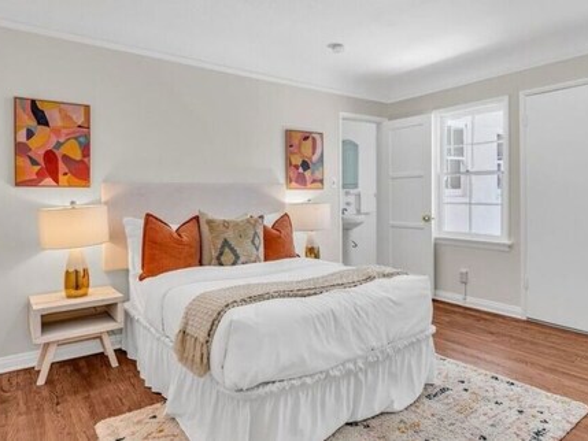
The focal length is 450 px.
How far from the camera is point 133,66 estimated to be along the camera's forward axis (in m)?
3.57

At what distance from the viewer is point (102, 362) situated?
3.27 metres

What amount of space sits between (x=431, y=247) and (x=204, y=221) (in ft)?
8.63

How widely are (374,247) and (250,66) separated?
110 inches

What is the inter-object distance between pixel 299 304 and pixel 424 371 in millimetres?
1028

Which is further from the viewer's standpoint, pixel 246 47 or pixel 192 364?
pixel 246 47

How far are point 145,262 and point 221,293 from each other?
112 cm

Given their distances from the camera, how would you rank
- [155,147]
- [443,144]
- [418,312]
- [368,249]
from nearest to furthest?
[418,312], [155,147], [443,144], [368,249]

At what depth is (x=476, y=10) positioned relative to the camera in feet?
10.4

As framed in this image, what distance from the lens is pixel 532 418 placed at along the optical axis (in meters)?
2.29

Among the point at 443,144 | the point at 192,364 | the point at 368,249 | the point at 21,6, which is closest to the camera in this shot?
the point at 192,364

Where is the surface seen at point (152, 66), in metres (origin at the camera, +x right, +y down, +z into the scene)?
(-1.14, -1.25, 3.67)

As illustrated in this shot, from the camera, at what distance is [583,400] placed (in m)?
2.48

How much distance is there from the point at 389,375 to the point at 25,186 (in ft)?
8.88

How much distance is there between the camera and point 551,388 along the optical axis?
8.72 feet

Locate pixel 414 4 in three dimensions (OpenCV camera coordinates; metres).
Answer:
(0.85, -1.52, 3.10)

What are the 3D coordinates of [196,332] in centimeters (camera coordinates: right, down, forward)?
(-45, 52, 208)

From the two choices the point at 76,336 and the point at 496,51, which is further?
the point at 496,51

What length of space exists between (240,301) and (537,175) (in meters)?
3.15

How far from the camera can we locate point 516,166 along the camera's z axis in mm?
4101

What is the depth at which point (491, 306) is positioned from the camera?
14.3 feet

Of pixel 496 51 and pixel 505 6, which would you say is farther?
pixel 496 51

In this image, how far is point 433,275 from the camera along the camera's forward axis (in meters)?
4.88
